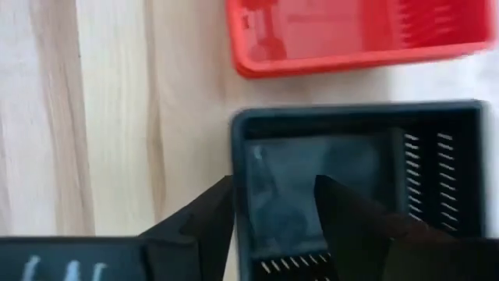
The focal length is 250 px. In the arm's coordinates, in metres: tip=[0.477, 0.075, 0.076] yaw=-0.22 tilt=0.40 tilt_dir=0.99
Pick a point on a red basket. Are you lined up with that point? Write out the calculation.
Red basket: pixel (297, 36)
Spot straight below the gripper: (251, 169)
Offset right in the image: about 0.034 m
Offset up in the image: about 0.096 m
Image right, in the arm's axes = (cos(yaw), sin(yaw)) = (cos(-0.22), sin(-0.22)) = (0.976, -0.218)
Image up, in the arm's axes = (-sin(yaw), cos(yaw)) = (0.218, 0.976)
Move = offset right * image right + offset up * image up = 0.034 * (0.976, -0.218) + 0.096 * (0.218, 0.976) = (0.054, 0.086) m
Goal = tip + move = (0.477, 0.075) + (0.054, 0.086) = (0.531, 0.161) m
Distance to move = sqrt(0.054^2 + 0.086^2) = 0.102 m
Lined up (within 0.02 m)? 0.102 >= 0.02, so no
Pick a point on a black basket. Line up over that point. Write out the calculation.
Black basket: pixel (399, 151)
Spot straight below the gripper: (251, 169)
Offset right in the image: about 0.118 m
Offset up in the image: about 0.013 m
Image right, in the arm's axes = (cos(yaw), sin(yaw)) = (cos(-0.22), sin(-0.22)) = (0.976, -0.218)
Image up, in the arm's axes = (-sin(yaw), cos(yaw)) = (0.218, 0.976)
Move = offset right * image right + offset up * image up = 0.118 * (0.976, -0.218) + 0.013 * (0.218, 0.976) = (0.118, -0.013) m
Goal = tip + move = (0.477, 0.075) + (0.118, -0.013) = (0.595, 0.062) m
Distance to move = sqrt(0.118^2 + (-0.013)^2) = 0.119 m
Lined up already (within 0.02 m)? 0.119 >= 0.02, so no
